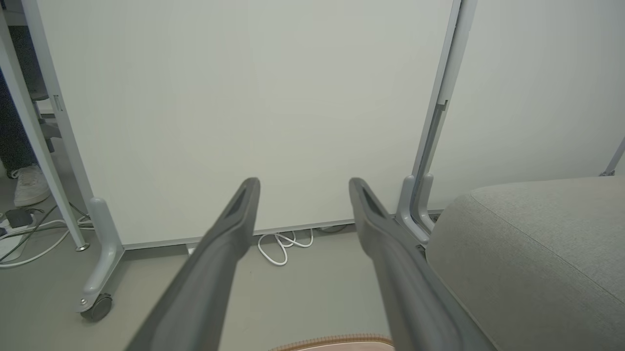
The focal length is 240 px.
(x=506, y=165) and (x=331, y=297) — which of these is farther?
(x=506, y=165)

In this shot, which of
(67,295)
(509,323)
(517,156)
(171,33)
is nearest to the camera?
(509,323)

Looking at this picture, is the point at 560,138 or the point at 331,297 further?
the point at 560,138

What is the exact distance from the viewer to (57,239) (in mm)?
799

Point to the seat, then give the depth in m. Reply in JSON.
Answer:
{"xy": [537, 254], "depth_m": 0.386}

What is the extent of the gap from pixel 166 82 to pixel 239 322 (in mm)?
613

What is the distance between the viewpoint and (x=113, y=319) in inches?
22.28

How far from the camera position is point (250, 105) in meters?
0.61

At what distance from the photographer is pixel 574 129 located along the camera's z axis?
0.95 m

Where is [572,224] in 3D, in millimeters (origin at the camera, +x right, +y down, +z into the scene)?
(465, 103, 404)

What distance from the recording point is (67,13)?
0.45 m

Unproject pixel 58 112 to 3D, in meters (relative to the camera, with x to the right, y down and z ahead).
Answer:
(-0.589, -0.127, 0.515)

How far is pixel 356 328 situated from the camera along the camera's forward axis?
22.84 inches

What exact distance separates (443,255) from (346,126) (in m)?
0.42

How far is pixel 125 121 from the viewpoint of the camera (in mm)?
559

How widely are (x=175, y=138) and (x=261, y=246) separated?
45.2 centimetres

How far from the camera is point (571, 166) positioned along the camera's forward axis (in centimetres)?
104.3

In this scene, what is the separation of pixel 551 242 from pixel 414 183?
1.553ft
